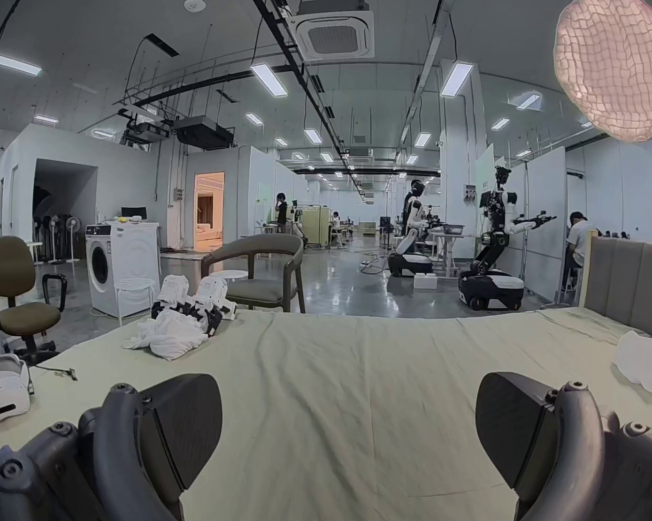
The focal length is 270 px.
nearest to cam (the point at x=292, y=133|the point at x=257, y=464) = The point at x=257, y=464
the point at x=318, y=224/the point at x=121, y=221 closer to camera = The point at x=121, y=221
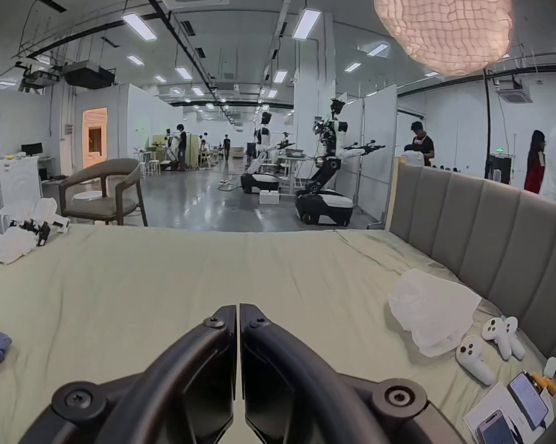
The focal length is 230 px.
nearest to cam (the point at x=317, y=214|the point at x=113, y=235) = The point at x=113, y=235
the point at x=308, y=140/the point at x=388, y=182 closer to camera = The point at x=388, y=182
